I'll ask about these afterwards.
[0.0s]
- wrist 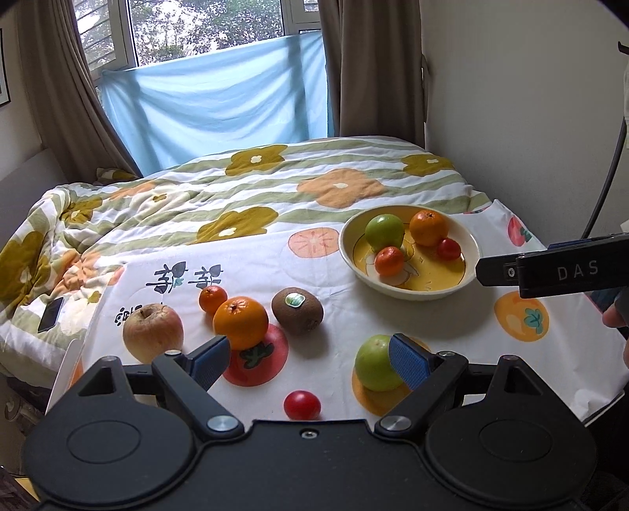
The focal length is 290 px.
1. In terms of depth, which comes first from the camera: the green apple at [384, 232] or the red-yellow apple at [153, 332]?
red-yellow apple
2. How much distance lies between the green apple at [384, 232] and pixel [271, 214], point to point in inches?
21
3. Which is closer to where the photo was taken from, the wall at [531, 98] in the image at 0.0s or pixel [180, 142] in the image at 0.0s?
wall at [531, 98] in the image at 0.0s
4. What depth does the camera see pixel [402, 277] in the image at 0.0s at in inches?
15
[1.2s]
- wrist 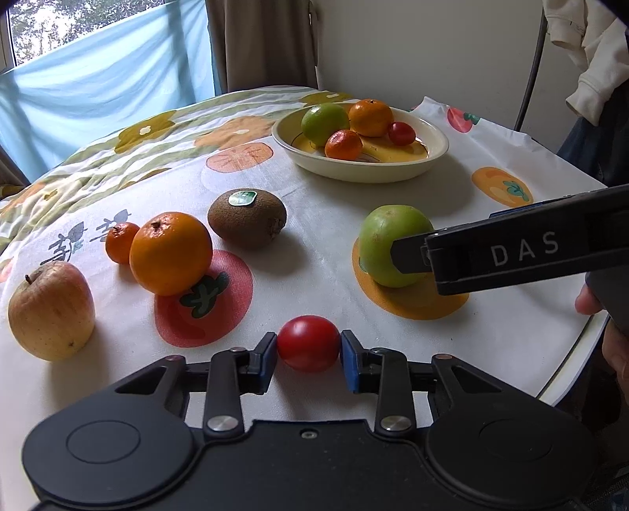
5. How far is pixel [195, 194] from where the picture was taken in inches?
11
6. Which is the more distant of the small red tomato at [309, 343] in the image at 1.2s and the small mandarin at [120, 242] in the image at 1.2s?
small mandarin
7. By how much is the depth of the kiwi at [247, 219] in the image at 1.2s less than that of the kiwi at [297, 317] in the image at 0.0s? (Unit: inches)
4
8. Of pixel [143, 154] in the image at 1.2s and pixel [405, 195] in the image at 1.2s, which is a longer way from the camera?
pixel [143, 154] in the image at 1.2s
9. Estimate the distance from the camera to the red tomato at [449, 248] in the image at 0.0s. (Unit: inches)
15
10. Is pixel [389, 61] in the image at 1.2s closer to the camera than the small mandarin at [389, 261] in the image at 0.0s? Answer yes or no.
No
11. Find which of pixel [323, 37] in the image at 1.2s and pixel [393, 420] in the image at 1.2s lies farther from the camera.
pixel [323, 37] in the image at 1.2s
